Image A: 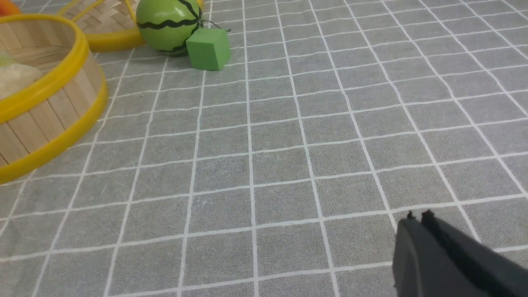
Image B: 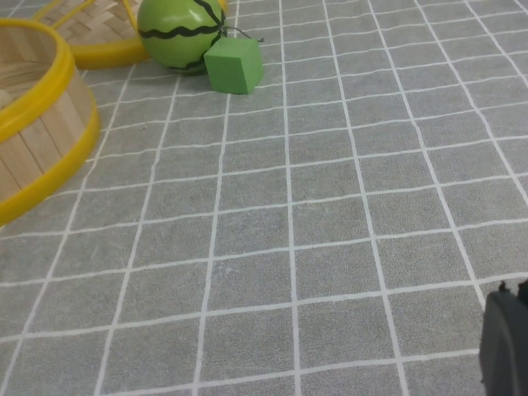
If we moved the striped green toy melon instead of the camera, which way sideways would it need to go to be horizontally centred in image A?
Right
